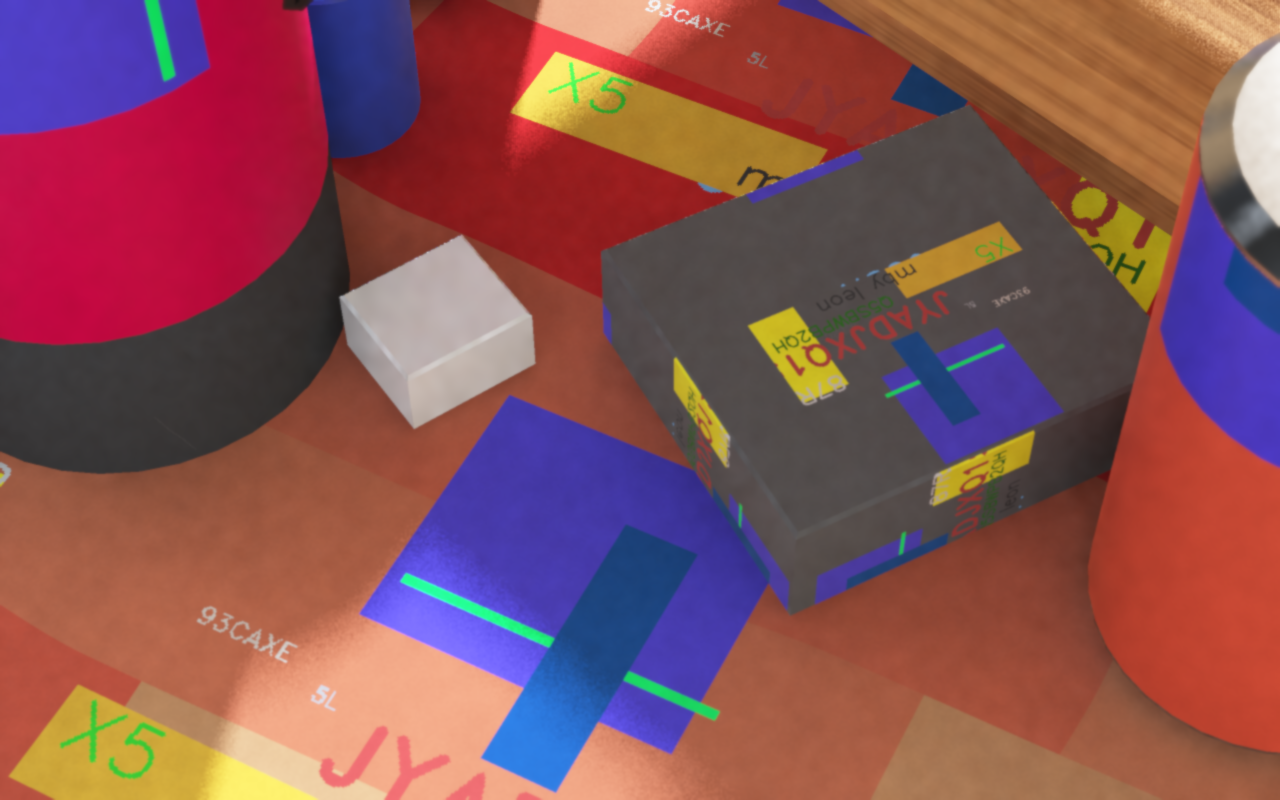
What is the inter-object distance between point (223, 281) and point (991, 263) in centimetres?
14.4

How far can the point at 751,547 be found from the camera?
17.18 inches

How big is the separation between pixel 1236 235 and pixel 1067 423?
0.333ft

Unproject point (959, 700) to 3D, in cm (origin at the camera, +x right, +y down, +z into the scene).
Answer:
(5.7, 5.4, 42.1)

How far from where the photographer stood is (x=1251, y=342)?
0.34 meters

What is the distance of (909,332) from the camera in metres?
0.44

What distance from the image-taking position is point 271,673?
1.395 ft

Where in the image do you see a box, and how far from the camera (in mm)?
(878, 352), 435 mm

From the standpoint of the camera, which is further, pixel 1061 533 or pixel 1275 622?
pixel 1061 533

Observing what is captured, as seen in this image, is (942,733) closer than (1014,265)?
Yes

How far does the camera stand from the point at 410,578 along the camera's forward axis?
1.435ft

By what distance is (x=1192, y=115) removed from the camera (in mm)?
495

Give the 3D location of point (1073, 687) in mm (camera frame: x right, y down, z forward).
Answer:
(78, 52, 422)

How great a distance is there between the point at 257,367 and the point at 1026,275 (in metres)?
0.15

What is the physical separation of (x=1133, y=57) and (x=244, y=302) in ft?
0.66

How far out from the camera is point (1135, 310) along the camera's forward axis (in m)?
0.44

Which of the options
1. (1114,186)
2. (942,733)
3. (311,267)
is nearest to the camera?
(942,733)

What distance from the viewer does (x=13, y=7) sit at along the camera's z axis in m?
0.36
